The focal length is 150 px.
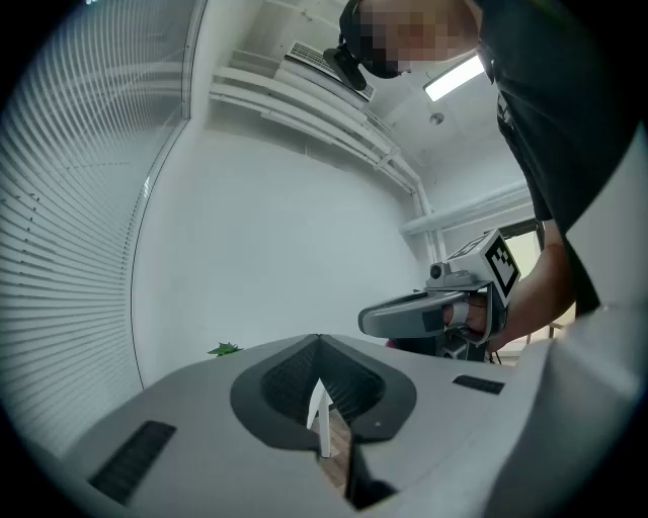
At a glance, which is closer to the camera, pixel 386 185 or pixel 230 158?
pixel 230 158

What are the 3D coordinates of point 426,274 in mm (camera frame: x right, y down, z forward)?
(1820, 279, 2388)

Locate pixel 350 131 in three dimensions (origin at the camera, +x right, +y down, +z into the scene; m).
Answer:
(0.332, -1.555, 1.519)

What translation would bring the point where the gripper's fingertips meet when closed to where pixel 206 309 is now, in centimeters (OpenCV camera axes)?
(-75.3, 26.7, 69.6)

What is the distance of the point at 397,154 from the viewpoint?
1742 millimetres

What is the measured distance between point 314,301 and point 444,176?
2.96 m

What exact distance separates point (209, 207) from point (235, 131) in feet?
3.17

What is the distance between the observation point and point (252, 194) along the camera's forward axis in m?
1.15

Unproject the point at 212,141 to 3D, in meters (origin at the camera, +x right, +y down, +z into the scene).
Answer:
(-1.036, -1.101, 1.021)

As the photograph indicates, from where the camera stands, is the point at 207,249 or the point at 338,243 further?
the point at 338,243

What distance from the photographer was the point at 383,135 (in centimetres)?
166.3

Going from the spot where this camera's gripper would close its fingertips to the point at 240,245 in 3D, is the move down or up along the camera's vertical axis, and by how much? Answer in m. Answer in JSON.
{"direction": "up", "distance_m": 0.152}

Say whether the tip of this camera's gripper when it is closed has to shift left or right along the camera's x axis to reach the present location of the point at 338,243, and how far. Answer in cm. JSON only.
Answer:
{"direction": "right", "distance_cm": 14.7}

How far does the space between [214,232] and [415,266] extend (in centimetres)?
277.8

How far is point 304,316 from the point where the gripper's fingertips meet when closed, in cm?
114.4

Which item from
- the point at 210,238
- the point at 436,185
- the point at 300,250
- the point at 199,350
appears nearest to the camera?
the point at 199,350

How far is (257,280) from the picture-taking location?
3.412ft

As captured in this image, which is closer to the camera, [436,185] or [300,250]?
[300,250]

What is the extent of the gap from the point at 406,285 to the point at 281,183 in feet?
6.93

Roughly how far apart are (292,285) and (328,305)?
0.38m

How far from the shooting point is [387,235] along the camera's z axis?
6.851ft

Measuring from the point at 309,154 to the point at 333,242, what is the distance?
113.9 cm

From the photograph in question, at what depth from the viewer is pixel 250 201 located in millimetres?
1132

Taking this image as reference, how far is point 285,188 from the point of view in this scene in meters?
1.34

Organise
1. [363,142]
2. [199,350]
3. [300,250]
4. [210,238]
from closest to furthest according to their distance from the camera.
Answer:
[199,350] < [210,238] < [300,250] < [363,142]

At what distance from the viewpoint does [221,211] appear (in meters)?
0.99

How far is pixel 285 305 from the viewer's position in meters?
1.11
